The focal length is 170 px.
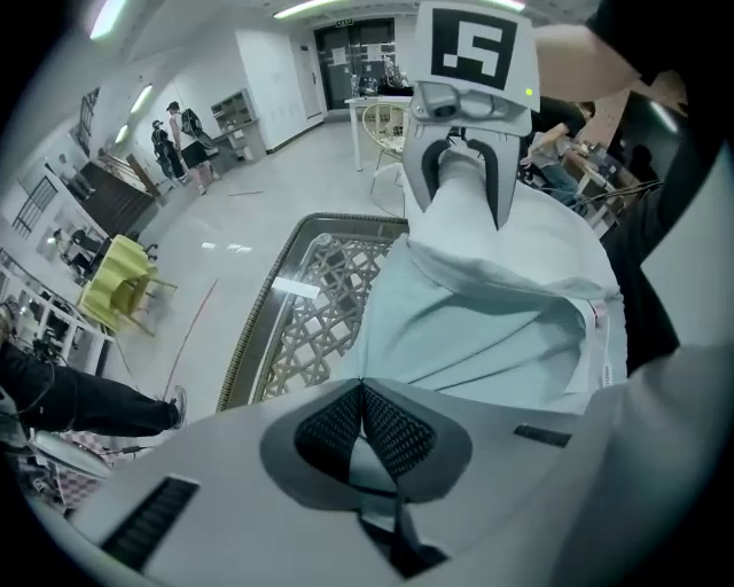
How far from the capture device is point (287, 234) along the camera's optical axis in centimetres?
131.0

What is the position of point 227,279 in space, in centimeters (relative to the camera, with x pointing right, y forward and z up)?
(-104.9, 114.2, 11.1)

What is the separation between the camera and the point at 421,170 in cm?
14.2

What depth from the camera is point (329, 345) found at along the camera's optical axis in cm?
23.7

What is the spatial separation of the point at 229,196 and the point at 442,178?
279.1 cm

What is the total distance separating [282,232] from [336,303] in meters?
1.343

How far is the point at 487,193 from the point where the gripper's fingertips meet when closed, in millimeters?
201

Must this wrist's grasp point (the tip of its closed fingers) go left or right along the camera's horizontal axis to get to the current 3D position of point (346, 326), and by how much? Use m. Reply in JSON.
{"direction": "left", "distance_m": 0.031}

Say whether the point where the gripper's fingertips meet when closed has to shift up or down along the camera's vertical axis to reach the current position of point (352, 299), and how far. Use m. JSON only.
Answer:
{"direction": "up", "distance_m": 0.043}

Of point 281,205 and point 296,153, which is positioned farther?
point 296,153

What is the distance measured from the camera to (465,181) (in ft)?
0.467

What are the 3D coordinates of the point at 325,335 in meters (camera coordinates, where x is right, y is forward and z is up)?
(-0.055, 0.244, -0.061)

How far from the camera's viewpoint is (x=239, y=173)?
2.212 meters

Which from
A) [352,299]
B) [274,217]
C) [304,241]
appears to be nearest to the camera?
[352,299]

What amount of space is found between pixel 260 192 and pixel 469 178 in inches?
93.22

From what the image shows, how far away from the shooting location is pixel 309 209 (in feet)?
4.760

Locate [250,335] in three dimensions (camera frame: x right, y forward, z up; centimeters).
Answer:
(-17.6, 24.0, -6.6)

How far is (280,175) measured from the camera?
190.0 cm

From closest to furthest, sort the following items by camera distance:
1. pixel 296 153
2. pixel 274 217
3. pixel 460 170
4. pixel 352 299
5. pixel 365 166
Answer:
pixel 460 170 < pixel 352 299 < pixel 274 217 < pixel 365 166 < pixel 296 153

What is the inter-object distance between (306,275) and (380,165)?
7.030 ft

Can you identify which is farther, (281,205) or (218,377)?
(281,205)

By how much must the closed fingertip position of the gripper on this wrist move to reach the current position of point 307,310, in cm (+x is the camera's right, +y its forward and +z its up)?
(-9.4, 15.3, 2.7)

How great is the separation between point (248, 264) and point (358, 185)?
1.289 metres

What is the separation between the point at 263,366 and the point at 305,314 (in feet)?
0.333

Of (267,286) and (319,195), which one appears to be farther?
(319,195)

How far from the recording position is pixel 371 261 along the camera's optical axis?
0.973 feet

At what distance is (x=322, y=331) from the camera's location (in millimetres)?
247
